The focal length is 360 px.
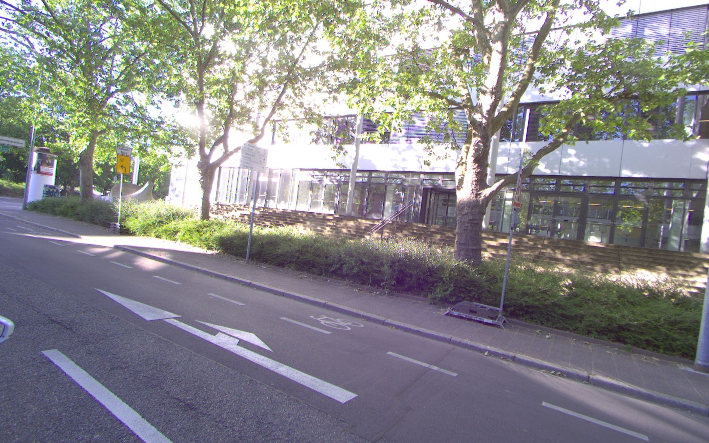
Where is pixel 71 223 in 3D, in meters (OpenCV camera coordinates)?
(-13.63, -0.36, 17.47)

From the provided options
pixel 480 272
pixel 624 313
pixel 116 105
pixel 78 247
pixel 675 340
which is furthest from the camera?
pixel 116 105

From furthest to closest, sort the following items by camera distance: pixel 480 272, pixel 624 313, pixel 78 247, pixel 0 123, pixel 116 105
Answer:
1. pixel 0 123
2. pixel 116 105
3. pixel 78 247
4. pixel 480 272
5. pixel 624 313

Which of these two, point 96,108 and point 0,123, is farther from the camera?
point 0,123

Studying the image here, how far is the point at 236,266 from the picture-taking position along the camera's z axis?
10.7 metres

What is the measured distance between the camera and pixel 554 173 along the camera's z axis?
18.6m

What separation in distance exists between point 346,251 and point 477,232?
3.47 metres

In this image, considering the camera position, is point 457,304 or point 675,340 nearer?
point 675,340

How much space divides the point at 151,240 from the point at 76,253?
467 cm

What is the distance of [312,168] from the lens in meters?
27.0

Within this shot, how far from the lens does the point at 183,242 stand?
13.5 metres

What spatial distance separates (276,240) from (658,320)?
9.67 metres

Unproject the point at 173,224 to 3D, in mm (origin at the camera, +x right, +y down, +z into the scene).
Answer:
(-7231, -279, 14375)

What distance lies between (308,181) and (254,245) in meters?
16.1

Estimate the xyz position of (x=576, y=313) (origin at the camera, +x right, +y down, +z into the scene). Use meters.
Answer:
(4.31, 1.55, 7.12)

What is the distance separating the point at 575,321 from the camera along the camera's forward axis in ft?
23.2

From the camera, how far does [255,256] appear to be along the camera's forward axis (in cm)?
1154

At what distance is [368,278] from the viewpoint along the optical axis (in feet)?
30.6

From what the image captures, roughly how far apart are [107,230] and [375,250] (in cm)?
1313

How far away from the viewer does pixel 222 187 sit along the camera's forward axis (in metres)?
33.4

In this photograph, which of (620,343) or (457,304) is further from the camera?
(457,304)

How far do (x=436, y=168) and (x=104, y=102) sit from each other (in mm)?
18719

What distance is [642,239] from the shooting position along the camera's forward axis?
16.8 meters
